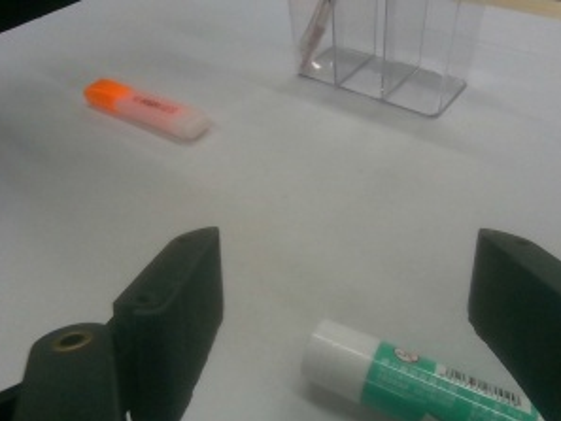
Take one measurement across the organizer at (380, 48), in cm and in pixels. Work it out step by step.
Real size ≈ 12.9 cm
Opposite edges: (297, 57), (469, 57)
Size in the image = 469 - 297 = 172 px
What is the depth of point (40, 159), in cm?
29.2
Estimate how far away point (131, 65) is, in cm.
37.6
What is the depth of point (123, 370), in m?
0.07
